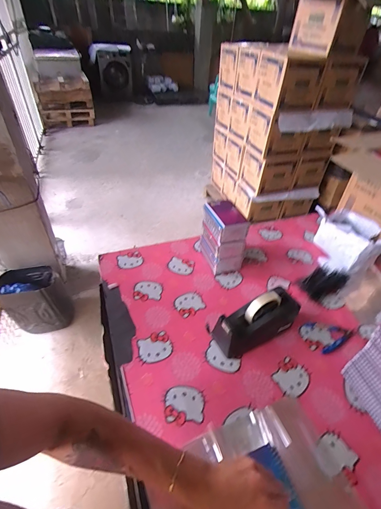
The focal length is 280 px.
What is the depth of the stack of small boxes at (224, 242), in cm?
83.8
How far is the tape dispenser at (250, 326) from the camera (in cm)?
64.7
